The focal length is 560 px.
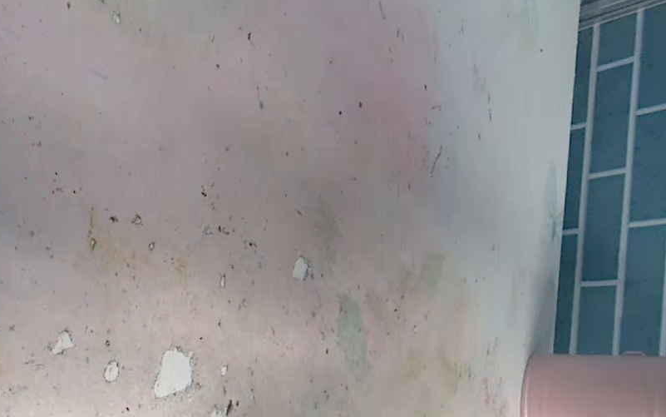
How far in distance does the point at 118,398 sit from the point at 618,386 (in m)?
0.54

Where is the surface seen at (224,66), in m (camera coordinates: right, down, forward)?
(-0.047, -0.055, 0.253)

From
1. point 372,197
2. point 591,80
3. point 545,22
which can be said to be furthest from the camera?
point 591,80

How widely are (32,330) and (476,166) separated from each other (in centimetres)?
42.4

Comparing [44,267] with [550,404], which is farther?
[550,404]

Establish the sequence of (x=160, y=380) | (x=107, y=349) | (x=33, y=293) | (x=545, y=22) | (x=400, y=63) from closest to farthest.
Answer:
1. (x=33, y=293)
2. (x=107, y=349)
3. (x=160, y=380)
4. (x=400, y=63)
5. (x=545, y=22)

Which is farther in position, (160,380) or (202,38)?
(202,38)

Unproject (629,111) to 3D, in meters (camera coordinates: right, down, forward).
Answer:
(0.333, -0.090, 0.882)

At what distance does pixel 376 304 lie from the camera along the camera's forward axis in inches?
14.23

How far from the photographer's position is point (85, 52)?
0.618 ft

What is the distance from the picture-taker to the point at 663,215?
82.8 centimetres

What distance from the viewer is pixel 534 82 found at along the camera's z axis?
2.236ft

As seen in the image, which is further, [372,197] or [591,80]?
[591,80]

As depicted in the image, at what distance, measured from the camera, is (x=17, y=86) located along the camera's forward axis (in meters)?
0.16

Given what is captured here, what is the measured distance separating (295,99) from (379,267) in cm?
11.6

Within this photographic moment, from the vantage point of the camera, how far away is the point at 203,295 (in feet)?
0.74

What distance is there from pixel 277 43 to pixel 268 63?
12 mm

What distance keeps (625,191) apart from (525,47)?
11.46 inches

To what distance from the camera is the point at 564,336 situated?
825mm

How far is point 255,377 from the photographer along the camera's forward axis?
252 mm

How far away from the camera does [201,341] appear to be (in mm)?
222

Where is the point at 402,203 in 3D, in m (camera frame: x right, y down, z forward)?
(0.040, 0.001, 0.401)

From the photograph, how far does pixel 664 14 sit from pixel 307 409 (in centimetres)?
77.2
